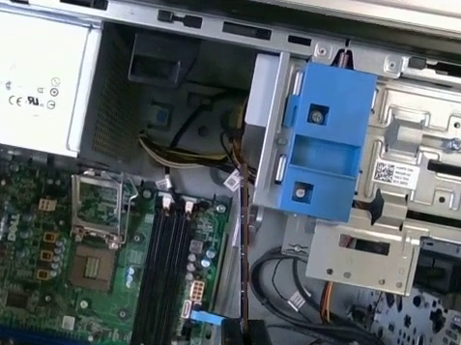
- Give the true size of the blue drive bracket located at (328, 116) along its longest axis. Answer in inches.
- ~3.2 inches
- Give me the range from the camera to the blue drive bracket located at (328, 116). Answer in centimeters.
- ~20.7 centimeters
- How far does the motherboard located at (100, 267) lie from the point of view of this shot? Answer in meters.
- ~0.367 meters
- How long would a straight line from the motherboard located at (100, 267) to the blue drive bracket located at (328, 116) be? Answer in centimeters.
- ~25.8 centimeters
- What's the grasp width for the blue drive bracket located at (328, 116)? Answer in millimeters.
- ~40 millimeters
